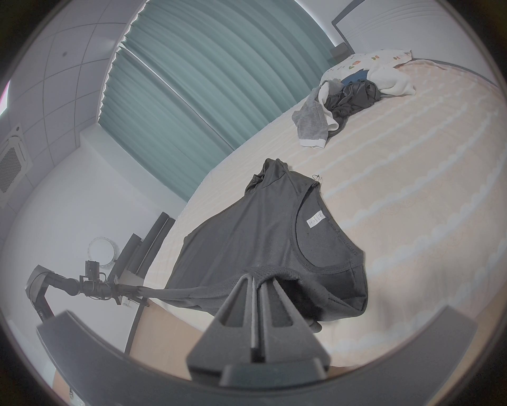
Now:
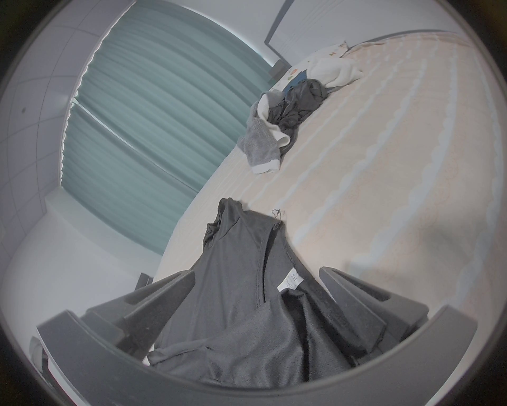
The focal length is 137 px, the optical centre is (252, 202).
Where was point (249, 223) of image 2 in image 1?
[294, 178]
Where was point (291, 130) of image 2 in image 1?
[341, 119]
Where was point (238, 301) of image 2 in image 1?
[274, 228]
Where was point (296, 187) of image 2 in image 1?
[334, 164]
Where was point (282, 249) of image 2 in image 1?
[315, 199]
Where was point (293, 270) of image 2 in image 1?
[320, 211]
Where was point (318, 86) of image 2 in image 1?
[374, 89]
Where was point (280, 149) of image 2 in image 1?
[329, 132]
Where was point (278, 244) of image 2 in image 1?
[313, 195]
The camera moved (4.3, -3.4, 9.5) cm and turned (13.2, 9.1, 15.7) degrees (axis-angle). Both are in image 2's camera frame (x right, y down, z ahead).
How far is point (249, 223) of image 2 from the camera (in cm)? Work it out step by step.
Same point in image 1: (294, 178)
Lens distortion: small
Without the rotation = (294, 178) rotated by (-13.2, -9.1, -15.7) degrees = (267, 203)
Shift in y = 203 − 223 = -20 px
Pixels from centre = 203 − 202 = 1 px
Depth = (focal length × move down − pixels from centre × move ahead) ÷ shift = (137 × (-3.4) − 1 × 9.5) ÷ (-20) = (-465.8 − 9.5) ÷ (-20) = -475.3 ÷ (-20) = 23.8 cm
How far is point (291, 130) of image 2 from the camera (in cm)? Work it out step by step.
Same point in image 1: (341, 119)
Lens distortion: too large to triangulate
Depth by eye ≈ 33.5 cm
